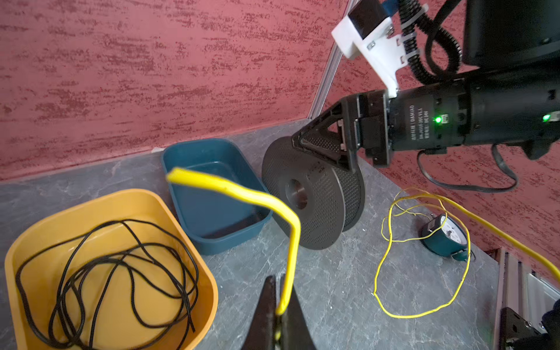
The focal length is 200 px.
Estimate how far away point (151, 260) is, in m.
0.31
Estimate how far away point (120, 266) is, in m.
0.30
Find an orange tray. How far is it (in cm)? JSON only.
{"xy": [208, 291], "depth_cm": 26.1}
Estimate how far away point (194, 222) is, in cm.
37.7
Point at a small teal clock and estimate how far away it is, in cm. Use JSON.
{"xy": [446, 239], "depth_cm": 45.1}
